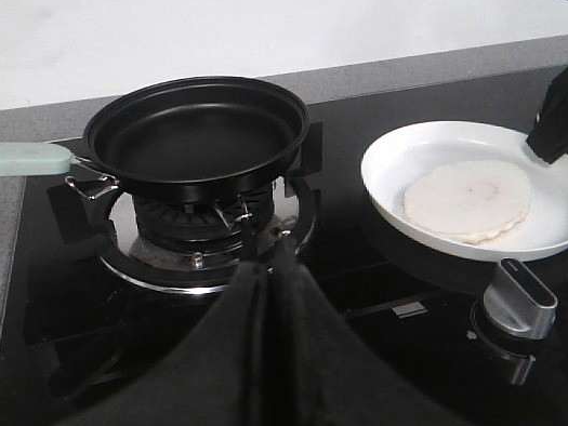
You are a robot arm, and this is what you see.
(1) Can you tell how far the surface at x=57, y=310 is from the camera?
Solution: 36.2 centimetres
(2) Say the depth of the surface at x=314, y=146.
Solution: 45.2 centimetres
(3) Please tell me the depth of the surface at x=212, y=24 as seen from the camera.
Solution: 61.6 centimetres
